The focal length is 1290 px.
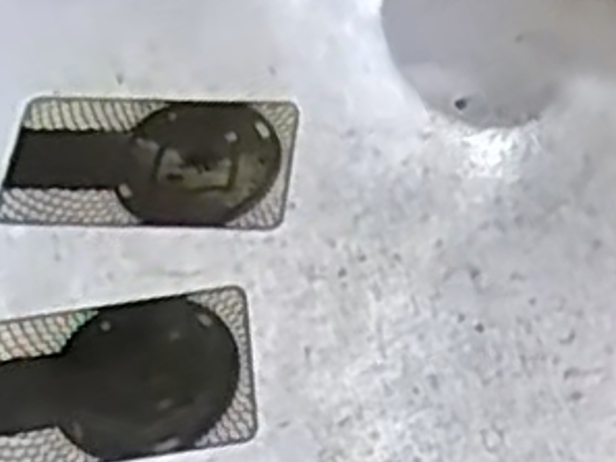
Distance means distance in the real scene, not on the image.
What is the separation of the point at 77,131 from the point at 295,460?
137 mm

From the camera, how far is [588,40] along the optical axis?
408 millimetres

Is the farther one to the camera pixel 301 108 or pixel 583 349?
pixel 301 108

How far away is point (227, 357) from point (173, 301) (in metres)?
0.024

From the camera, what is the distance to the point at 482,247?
36.6 centimetres

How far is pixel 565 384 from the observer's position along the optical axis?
33.8 centimetres

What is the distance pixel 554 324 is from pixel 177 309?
10.6cm

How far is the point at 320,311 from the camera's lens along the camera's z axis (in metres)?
0.362

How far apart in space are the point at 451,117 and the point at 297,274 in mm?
71

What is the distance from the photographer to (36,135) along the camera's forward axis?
16.27 inches

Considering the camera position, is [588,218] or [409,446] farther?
[588,218]

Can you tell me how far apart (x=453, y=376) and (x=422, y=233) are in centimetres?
4.7

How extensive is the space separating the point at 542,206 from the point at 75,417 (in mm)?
143

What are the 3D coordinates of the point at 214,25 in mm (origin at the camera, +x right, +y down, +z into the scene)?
(-30, -68, 429)

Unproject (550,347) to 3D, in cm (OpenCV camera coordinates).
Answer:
(6.6, 3.2, 34.5)

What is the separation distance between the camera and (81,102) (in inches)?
16.47

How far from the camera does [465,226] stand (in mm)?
370

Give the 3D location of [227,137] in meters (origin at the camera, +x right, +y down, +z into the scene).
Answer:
(-0.025, -0.029, 0.403)

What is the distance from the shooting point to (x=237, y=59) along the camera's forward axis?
0.418 m

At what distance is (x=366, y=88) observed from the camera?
408mm
